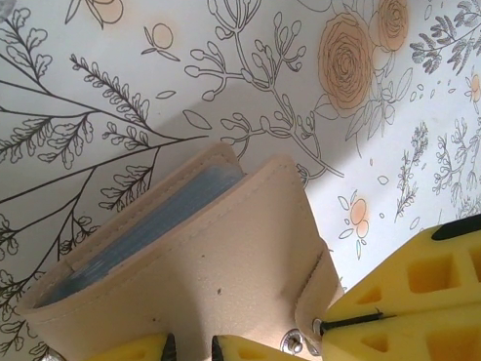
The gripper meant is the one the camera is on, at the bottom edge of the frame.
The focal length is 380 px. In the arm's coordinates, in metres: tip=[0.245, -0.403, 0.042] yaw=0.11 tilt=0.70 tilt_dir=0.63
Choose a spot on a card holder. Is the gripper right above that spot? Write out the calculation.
Card holder: pixel (226, 256)
Going straight down, the gripper lands at: (192, 351)
Error right in the picture ≈ 0.008 m
Error up in the picture ≈ 0.023 m
Picture right, in the arm's axes = (cos(yaw), sin(yaw)) = (cos(0.11), sin(0.11)) = (0.994, 0.110)
Picture up, in the arm's axes = (-sin(yaw), cos(yaw)) = (-0.110, 0.994)
Move = error right × picture right + error up × picture up = 0.008 × (0.994, 0.110) + 0.023 × (-0.110, 0.994) = (0.005, 0.024) m
Goal = tip + move = (0.245, -0.403) + (0.005, 0.024) = (0.250, -0.379) m
Length of the move = √(0.005² + 0.024²) = 0.025 m
Lined up (within 0.02 m)? 0.025 ≥ 0.02, so no
